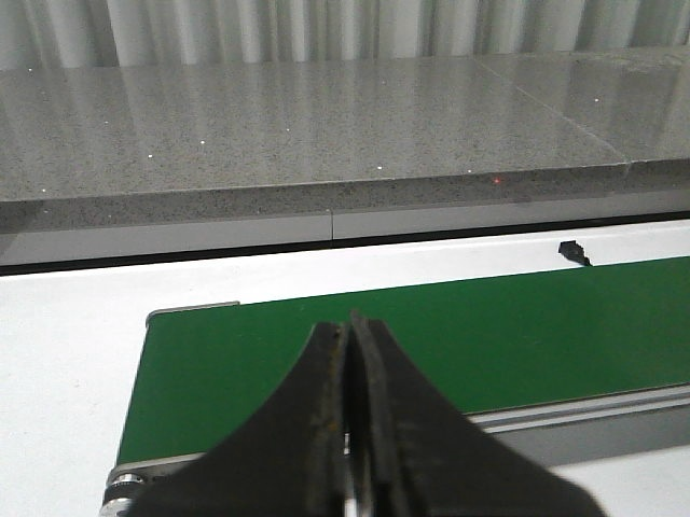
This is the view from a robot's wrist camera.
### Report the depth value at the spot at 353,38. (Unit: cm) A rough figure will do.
113 centimeters.

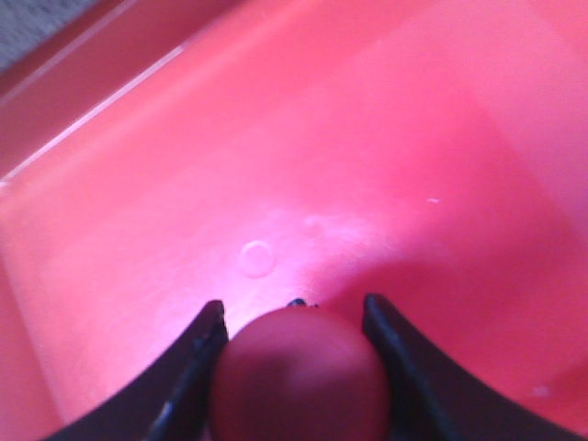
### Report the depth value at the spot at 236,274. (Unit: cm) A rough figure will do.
19 centimeters.

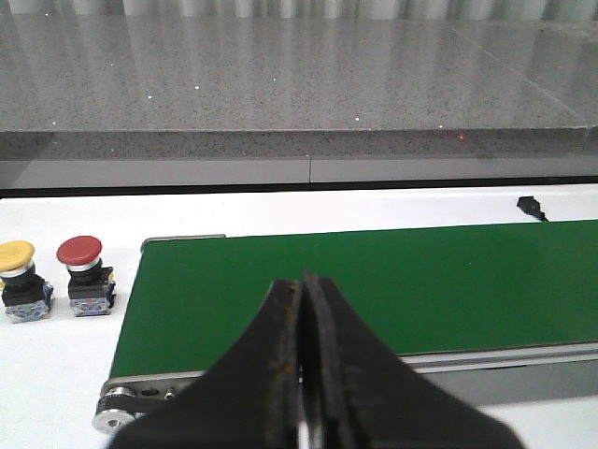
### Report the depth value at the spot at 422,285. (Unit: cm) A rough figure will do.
40 centimeters.

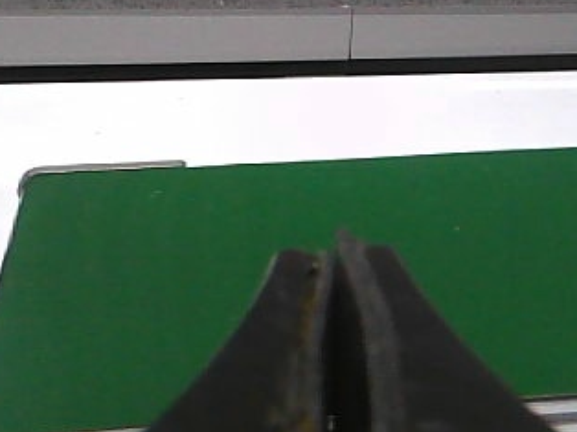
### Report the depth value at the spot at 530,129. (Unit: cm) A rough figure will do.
59 centimeters.

